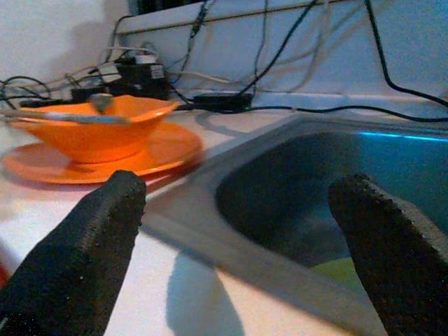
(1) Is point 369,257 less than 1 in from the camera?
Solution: nope
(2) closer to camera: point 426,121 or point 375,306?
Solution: Of the two, point 426,121 and point 375,306, the one nearest the camera is point 375,306.
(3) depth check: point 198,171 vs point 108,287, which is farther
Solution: Of the two, point 198,171 and point 108,287, the farther is point 198,171.
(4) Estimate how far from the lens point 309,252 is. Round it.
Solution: From the lens, point 309,252 is about 17 in away.
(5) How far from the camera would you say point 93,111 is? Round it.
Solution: Along the camera's viewing axis, point 93,111 is 16 in out.
